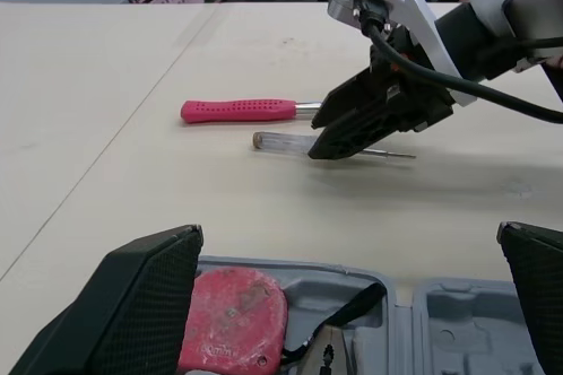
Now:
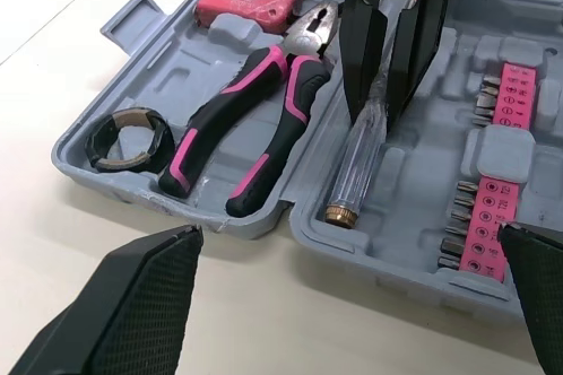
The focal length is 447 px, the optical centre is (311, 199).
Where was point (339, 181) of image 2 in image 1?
out of view
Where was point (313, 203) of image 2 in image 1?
out of view
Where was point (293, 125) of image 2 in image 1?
out of view
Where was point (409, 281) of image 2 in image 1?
out of view
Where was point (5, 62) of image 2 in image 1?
out of view
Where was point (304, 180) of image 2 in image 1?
out of view
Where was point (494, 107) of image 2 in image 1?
out of view
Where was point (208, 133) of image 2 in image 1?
out of view
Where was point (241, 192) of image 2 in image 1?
out of view
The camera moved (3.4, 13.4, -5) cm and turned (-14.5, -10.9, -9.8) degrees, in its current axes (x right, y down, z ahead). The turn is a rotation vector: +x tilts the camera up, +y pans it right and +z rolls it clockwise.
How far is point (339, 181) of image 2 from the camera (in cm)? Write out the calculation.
Match in image 1: out of view, so can't triangulate
Depth by eye ≈ 19.2 cm
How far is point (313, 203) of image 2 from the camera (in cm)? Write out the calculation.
Match in image 1: out of view, so can't triangulate
Depth by eye ≈ 18.4 cm
